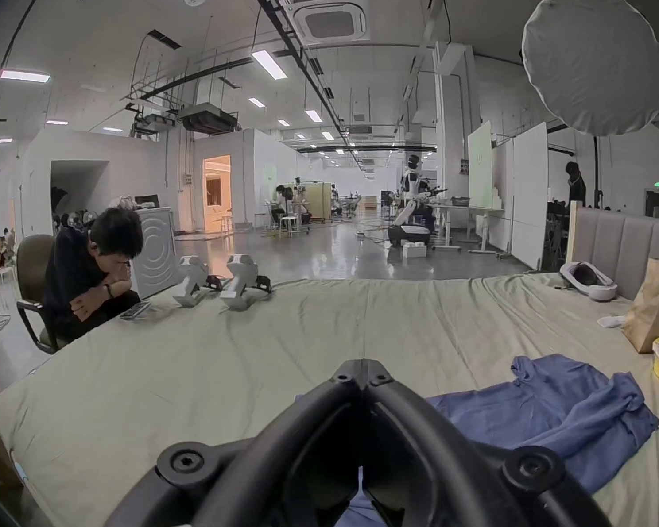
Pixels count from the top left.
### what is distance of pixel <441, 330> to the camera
Roughly 0.61 m from the viewpoint.

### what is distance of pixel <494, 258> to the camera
Roughly 3.07 m from the viewpoint.

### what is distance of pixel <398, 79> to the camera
Roughly 5.52 m from the viewpoint.

